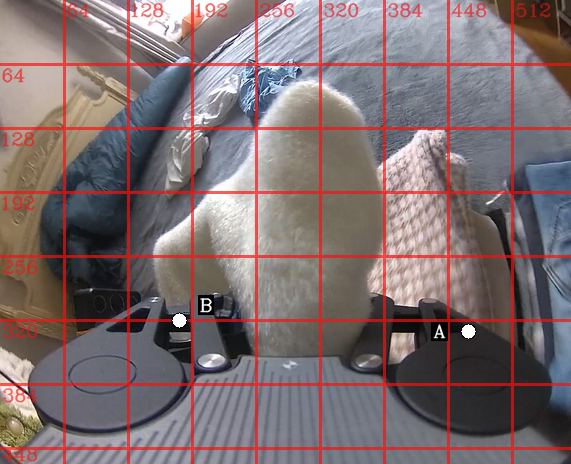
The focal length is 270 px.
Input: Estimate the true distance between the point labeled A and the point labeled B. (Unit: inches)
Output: approximately 3.9 inches
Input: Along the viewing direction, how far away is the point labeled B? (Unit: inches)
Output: approximately 3.3 inches
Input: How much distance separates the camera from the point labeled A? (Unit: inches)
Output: approximately 2.6 inches
